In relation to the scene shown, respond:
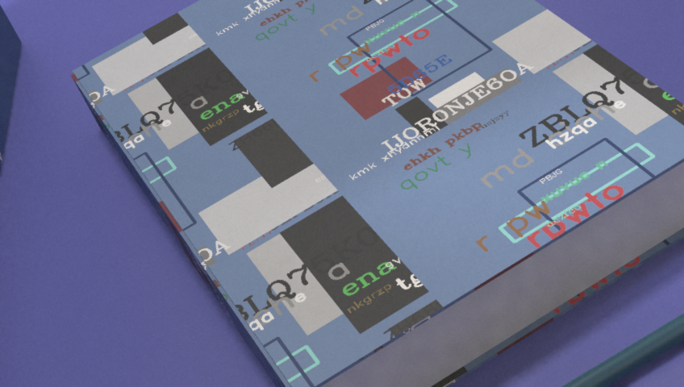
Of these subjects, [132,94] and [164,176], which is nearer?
[164,176]

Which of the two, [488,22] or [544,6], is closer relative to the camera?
[488,22]

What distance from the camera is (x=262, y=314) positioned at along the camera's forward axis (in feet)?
1.078

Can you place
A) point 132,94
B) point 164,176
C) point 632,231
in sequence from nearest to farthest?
point 632,231 < point 164,176 < point 132,94

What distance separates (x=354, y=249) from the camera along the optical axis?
1.100ft

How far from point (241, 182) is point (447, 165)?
57 millimetres

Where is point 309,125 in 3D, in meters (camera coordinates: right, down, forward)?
(-0.009, -0.018, 0.377)

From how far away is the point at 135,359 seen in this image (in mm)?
366

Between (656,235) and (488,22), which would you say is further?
(488,22)

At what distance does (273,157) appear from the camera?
372 mm

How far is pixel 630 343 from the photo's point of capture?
31.9cm

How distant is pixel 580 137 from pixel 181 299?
11.6 cm

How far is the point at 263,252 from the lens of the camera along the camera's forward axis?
34.5 centimetres

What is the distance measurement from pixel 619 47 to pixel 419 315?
127 mm

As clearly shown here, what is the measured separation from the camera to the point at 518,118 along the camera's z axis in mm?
352

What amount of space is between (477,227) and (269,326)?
0.054 metres

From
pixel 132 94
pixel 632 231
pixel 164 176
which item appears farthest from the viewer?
pixel 132 94

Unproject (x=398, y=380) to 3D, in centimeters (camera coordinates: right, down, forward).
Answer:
(1.3, 4.3, 32.1)

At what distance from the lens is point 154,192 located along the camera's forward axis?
0.378 meters

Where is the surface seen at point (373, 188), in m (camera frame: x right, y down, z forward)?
(0.008, -0.001, 0.350)

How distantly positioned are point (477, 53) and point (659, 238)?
75 mm

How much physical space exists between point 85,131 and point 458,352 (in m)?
0.178

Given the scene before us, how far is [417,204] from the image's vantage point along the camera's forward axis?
0.340 meters
